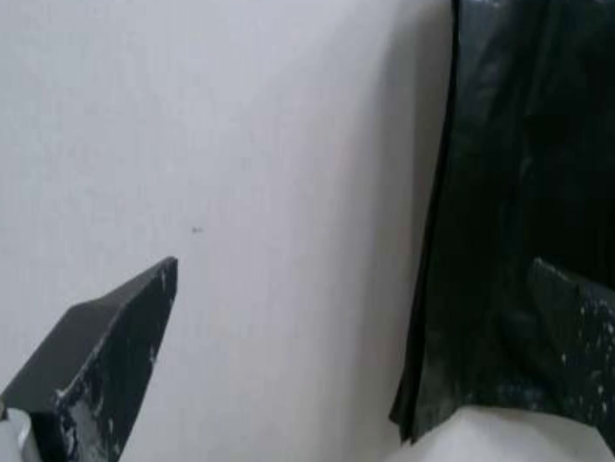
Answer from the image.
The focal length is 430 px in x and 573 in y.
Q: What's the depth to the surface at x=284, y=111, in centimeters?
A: 31.9 cm
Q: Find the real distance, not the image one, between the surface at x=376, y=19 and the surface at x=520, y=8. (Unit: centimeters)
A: 9.7 cm
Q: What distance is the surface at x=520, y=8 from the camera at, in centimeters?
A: 26.4 cm
